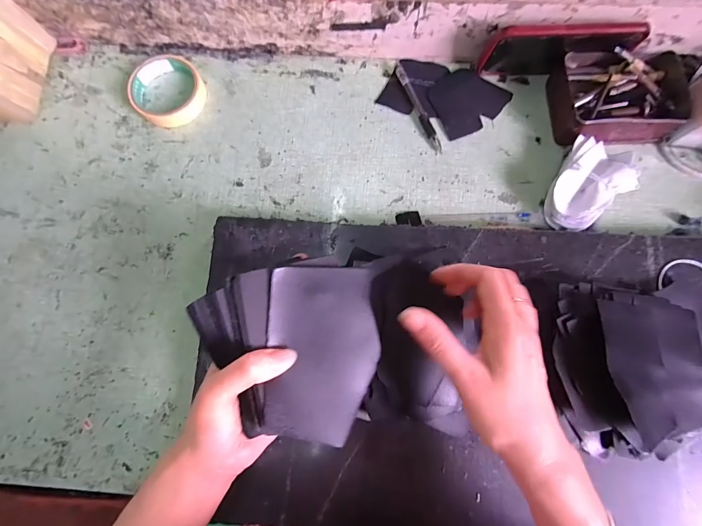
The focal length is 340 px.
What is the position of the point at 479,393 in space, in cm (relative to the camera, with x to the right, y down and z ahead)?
(8.0, 8.2, 21.6)

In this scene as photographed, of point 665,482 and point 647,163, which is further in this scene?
point 647,163

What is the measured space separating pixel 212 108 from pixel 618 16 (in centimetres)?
47.7

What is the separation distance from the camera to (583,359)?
0.966 ft

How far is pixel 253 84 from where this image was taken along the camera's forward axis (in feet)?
1.47

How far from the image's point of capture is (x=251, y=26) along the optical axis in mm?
418

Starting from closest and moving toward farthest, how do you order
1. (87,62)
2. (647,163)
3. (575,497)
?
(575,497), (647,163), (87,62)

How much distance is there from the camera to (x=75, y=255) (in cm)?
40.2

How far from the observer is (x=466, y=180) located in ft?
1.35

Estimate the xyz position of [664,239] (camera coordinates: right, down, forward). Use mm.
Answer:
(332, -25, 364)

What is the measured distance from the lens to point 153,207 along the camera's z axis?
1.349 feet

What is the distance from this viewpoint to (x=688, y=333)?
325 millimetres

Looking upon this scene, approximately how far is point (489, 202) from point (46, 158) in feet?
1.79

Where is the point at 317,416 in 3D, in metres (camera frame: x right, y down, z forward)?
(-0.022, 0.102, 0.229)

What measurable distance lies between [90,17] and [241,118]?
0.22 metres

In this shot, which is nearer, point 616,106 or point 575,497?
point 575,497

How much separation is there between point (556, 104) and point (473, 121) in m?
0.10

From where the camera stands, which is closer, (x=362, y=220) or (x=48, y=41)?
(x=362, y=220)

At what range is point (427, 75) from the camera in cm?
44.1

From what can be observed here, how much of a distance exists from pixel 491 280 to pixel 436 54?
33.6 centimetres

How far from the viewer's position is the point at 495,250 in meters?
0.36

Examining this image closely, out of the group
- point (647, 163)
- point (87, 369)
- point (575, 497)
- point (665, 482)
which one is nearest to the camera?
point (575, 497)

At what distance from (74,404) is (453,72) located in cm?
58.8
